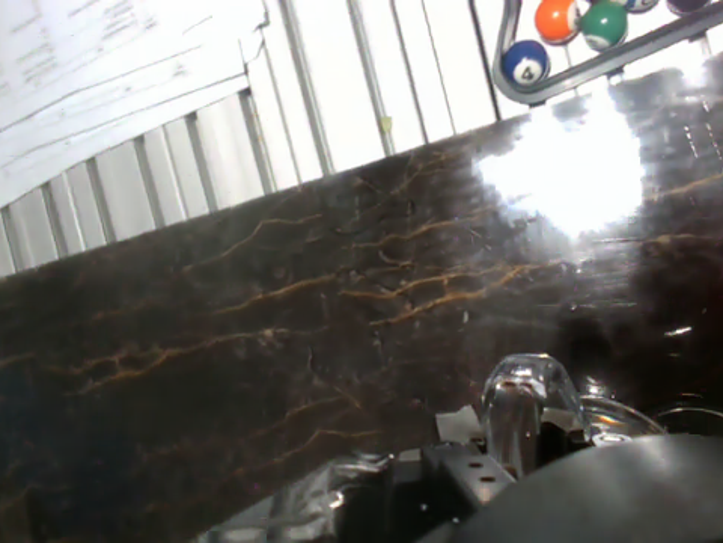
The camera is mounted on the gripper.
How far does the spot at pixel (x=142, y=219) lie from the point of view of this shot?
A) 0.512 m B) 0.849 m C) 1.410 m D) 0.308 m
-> A)
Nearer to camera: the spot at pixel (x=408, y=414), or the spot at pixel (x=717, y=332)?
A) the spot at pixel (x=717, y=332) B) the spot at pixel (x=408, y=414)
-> A)
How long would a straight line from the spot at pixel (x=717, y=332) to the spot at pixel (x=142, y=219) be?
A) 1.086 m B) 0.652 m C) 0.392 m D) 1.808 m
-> C)
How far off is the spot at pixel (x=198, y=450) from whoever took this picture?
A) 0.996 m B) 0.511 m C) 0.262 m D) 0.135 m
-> B)
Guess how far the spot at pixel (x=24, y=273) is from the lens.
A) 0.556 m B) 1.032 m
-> A)
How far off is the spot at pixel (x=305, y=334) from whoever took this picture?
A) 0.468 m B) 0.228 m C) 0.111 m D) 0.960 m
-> A)
